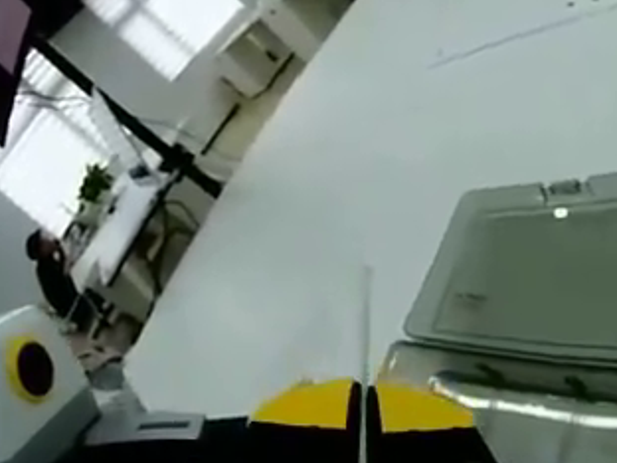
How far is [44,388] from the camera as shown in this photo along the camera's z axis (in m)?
0.14

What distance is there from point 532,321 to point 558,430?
6.3 cm

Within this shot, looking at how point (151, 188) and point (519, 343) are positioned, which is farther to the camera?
point (151, 188)

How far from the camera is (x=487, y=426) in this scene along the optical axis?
0.21 meters

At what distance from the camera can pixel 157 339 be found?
0.67 metres

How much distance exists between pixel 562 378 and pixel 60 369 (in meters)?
0.23

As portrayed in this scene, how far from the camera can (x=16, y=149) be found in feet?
12.30

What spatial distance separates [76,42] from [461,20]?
4.90 m

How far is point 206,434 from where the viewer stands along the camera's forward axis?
0.17 m

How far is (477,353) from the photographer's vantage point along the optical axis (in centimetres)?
20.4

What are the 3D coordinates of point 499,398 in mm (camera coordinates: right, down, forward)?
(107, 100, 212)

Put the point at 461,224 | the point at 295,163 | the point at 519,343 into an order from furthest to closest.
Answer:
1. the point at 295,163
2. the point at 461,224
3. the point at 519,343

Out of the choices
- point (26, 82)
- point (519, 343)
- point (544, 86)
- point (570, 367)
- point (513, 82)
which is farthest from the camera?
point (26, 82)

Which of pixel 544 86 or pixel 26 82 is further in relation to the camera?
pixel 26 82

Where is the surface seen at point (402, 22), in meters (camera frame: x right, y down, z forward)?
(0.166, -0.385, 0.689)

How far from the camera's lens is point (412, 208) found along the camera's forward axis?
0.37 metres

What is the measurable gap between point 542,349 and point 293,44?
12.946 ft

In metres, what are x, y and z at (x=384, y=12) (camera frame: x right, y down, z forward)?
(0.156, -0.473, 0.807)

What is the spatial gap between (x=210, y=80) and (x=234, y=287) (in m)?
4.67

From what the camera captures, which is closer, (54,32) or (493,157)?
(493,157)

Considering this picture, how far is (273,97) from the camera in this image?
4196mm

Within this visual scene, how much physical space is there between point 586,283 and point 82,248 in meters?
3.41

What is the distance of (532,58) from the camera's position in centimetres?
35.7
